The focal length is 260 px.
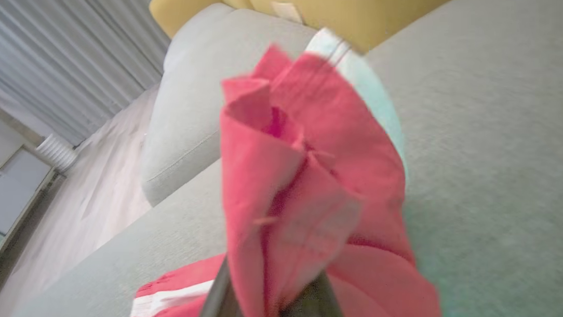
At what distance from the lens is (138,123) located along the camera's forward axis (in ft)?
7.80

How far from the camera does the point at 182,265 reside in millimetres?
231

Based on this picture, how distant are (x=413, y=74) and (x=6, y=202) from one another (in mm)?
2895

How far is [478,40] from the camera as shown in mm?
257

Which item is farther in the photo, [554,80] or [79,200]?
[79,200]

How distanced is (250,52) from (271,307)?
27.02 inches

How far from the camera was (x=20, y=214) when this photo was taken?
1.92 metres

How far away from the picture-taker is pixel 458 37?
10.87 inches

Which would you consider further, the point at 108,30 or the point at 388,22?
the point at 108,30

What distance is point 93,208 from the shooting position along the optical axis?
1.56 m

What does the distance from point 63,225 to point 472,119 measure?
2.27 metres

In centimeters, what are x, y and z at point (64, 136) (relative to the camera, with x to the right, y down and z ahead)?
(-295.9, -30.8, 332.0)

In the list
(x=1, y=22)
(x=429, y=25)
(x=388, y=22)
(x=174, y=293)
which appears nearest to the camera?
(x=174, y=293)

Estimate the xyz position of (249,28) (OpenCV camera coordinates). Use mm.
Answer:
(-107, -431, 870)

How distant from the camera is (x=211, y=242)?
0.23 metres

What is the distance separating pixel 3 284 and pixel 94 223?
3.164 ft

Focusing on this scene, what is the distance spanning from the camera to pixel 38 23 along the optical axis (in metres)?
2.69
